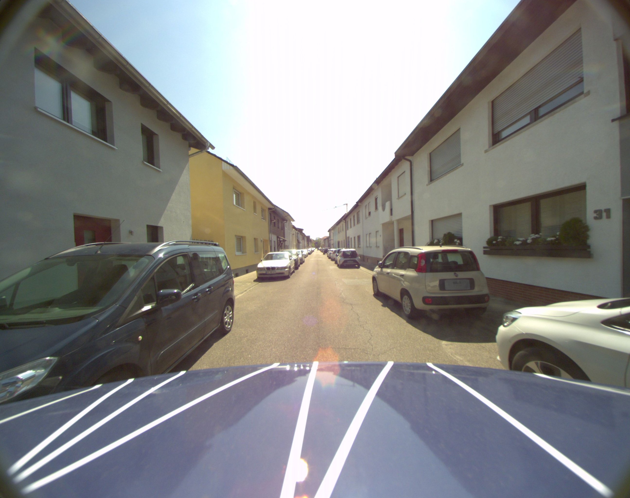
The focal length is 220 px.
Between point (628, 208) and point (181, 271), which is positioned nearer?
point (181, 271)

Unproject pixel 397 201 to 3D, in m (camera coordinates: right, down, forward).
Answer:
(4.85, -2.95, 13.16)

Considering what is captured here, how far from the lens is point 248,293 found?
8.92m

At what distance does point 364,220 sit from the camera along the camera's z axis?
888 inches

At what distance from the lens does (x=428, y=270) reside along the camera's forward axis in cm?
429

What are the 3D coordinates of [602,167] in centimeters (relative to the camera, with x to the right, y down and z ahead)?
(482, -142, 372)

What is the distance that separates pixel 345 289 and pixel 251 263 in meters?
8.85

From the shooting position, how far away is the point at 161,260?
291cm

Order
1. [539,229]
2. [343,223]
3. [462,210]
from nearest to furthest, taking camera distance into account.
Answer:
[539,229]
[462,210]
[343,223]

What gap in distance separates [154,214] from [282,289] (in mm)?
5071

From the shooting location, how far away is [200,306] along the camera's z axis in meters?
3.26

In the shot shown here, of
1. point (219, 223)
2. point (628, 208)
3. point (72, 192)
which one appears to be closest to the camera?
point (628, 208)

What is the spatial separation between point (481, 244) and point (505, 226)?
0.74m

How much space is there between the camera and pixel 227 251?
1142 centimetres

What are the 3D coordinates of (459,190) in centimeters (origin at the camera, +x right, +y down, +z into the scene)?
(479, -203, 738)

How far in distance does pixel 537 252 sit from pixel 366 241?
57.4 ft

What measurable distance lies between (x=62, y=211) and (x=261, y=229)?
14.3 meters

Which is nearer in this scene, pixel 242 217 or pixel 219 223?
pixel 219 223

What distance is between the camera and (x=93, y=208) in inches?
189

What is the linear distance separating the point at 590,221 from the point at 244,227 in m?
14.0

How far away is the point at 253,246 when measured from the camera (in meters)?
16.0

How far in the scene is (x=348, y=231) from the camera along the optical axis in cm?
3473

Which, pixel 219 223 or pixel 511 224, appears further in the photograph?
pixel 219 223
